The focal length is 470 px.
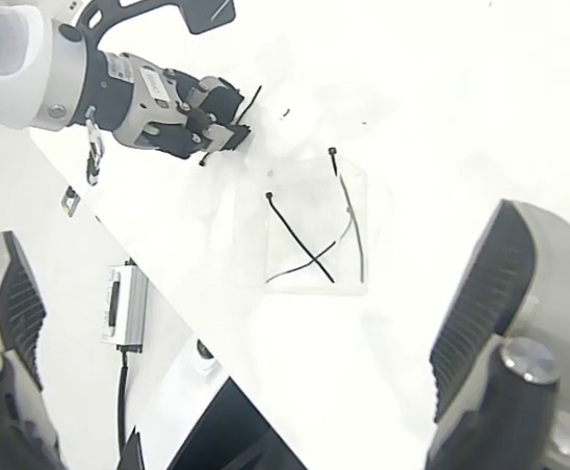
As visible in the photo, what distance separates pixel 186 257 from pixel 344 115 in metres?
0.20

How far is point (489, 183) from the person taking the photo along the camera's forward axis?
30.0 centimetres

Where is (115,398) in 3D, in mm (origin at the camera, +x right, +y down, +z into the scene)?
(-553, 523, 1497)

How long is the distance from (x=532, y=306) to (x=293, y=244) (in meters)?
0.30

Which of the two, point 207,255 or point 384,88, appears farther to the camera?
point 207,255

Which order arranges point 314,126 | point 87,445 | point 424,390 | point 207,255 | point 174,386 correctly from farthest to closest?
point 87,445 → point 174,386 → point 207,255 → point 314,126 → point 424,390

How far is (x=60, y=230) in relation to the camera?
186.7 centimetres

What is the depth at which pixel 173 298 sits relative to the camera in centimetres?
44.4

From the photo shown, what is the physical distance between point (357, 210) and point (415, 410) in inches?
5.42

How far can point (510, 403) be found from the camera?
73mm

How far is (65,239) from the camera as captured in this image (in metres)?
1.84

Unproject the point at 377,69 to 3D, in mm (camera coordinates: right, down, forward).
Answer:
(70, -130, 356)

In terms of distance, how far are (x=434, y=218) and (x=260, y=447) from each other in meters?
0.62

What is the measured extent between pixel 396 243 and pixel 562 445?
25.7cm

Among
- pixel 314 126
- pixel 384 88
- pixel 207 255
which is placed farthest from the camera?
pixel 207 255

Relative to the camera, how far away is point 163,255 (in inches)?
18.18

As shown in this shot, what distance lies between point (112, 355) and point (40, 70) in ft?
4.72

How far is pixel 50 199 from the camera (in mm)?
1953

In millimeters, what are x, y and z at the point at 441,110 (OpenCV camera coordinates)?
(106, -87, 324)

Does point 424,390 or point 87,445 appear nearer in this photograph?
point 424,390

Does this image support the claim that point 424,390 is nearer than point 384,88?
Yes

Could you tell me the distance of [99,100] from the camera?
0.30 m

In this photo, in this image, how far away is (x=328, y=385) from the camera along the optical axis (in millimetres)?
343
